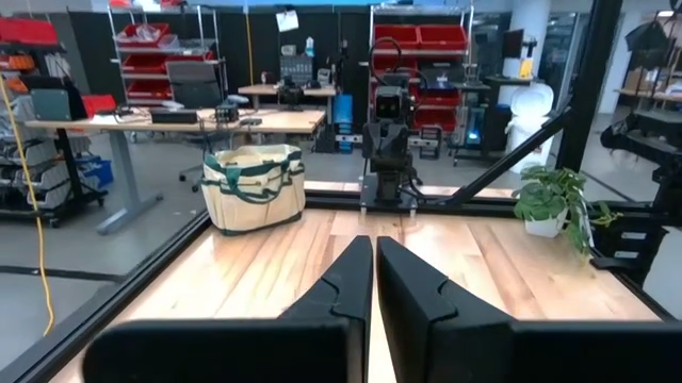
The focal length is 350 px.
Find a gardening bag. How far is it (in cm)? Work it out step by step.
Pixel: (252, 181)
Opposite edges: (205, 198), (302, 175)
Apparent size = √((302 − 205)² + (198 − 175)²) = 100 px
Real size ≈ 19.1 cm
Distance from the camera = focal length × real size / apparent size = 350 × 19.1 / 100 = 66.9 cm
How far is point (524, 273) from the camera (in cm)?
55.8
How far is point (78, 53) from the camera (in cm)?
473.2
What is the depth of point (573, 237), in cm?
56.3
